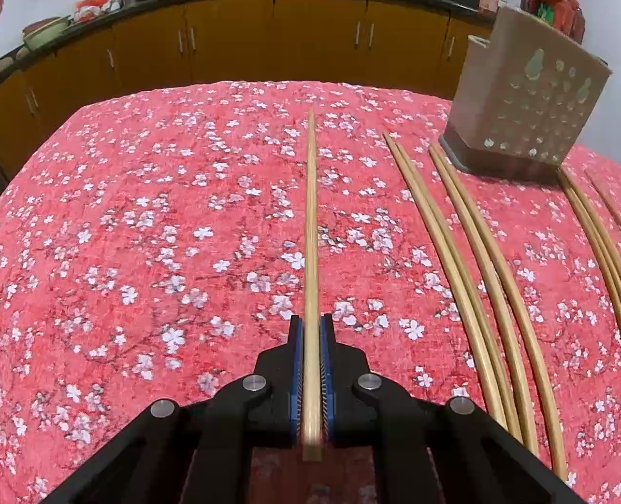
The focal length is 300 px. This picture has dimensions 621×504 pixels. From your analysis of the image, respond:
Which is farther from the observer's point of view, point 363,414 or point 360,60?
point 360,60

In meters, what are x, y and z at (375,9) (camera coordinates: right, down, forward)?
(0.269, -1.001, 0.910)

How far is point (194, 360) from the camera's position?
0.119 metres

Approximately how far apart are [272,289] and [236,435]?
92 millimetres

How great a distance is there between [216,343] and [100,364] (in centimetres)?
6.3

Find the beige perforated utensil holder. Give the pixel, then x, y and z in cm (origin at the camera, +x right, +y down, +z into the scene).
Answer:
(525, 95), at (16.0, -11.6, 15.6)

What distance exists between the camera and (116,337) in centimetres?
12.1

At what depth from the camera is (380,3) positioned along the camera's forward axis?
2.895 feet

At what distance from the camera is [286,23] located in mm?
961

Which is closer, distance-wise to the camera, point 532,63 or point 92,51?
point 532,63

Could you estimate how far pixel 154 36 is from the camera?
3.010 feet

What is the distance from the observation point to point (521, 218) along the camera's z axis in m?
0.187

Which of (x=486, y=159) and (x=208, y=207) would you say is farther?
(x=486, y=159)

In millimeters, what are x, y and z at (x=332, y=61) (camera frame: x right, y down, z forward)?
(94, -833, 1108)

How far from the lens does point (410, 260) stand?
0.522 feet

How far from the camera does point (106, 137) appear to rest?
0.784 feet

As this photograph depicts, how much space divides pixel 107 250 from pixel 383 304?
16.4 cm

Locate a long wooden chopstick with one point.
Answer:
[310,225]

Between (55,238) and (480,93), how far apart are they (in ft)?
1.077

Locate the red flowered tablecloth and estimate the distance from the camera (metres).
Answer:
(118, 250), 0.155 metres
